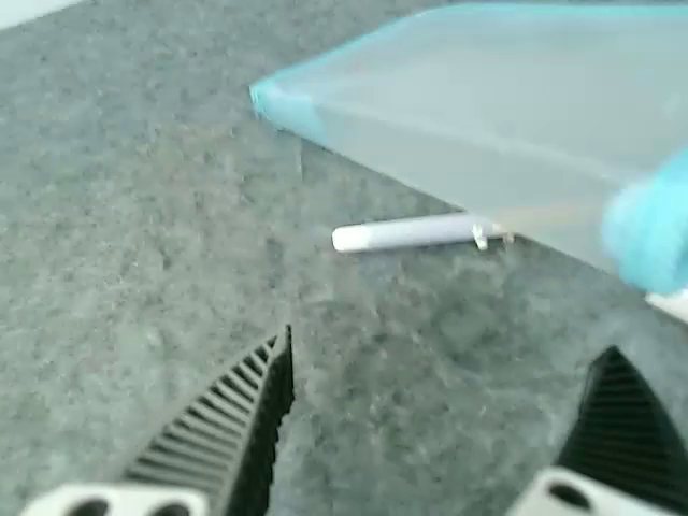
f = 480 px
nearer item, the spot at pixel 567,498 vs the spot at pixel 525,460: spot at pixel 567,498
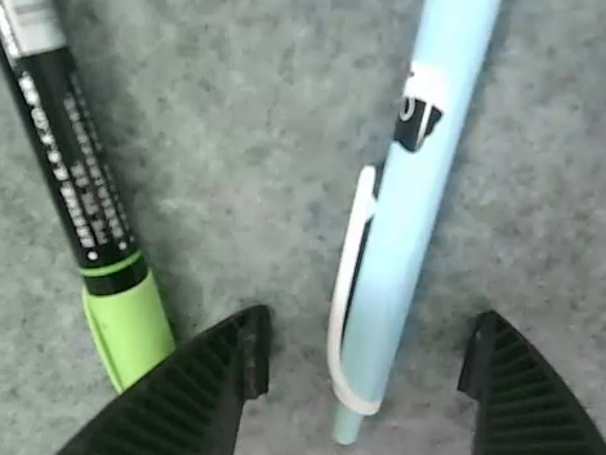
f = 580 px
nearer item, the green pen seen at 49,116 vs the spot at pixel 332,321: green pen seen at 49,116
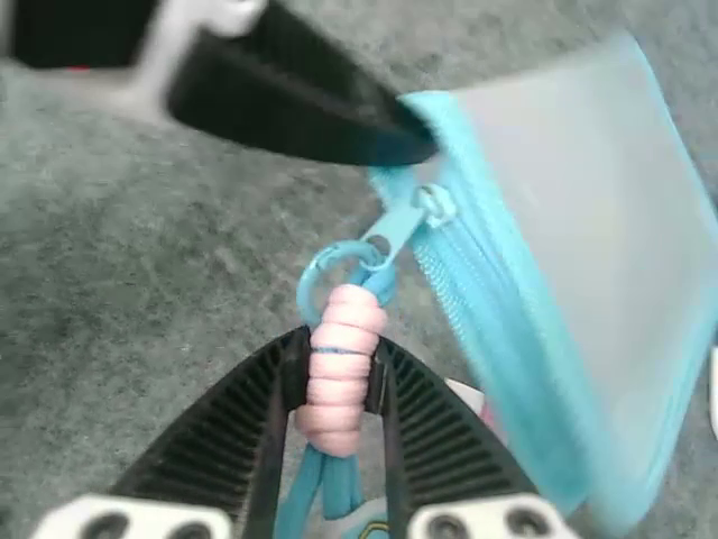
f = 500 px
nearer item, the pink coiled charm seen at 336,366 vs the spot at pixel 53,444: pink coiled charm seen at 336,366
